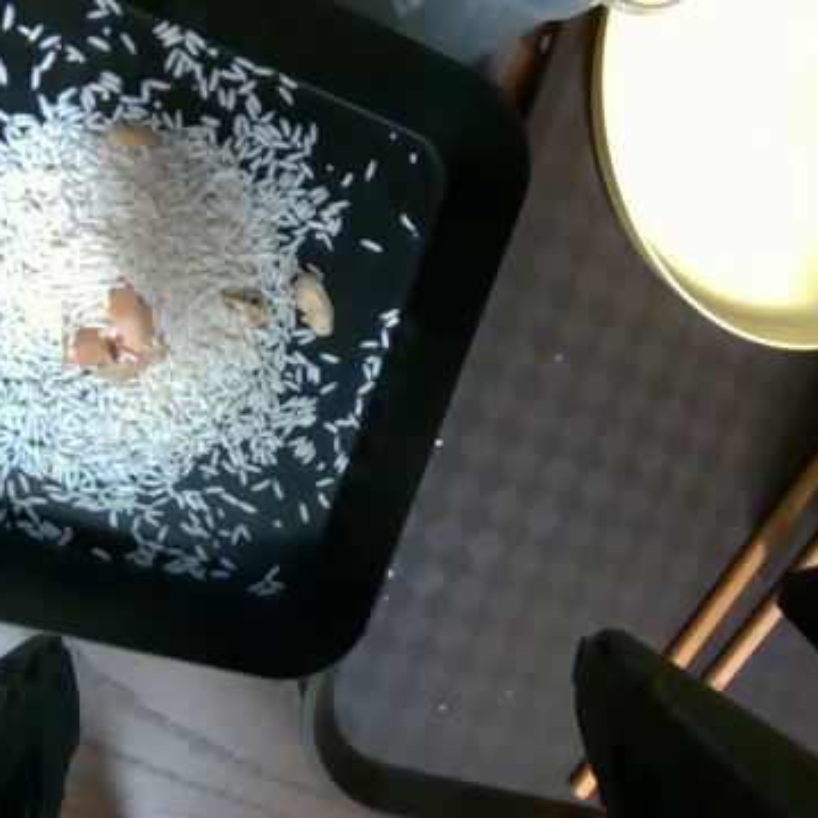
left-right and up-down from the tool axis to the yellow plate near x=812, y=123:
19 cm right, 5 cm up
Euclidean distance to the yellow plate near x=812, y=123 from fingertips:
30 cm
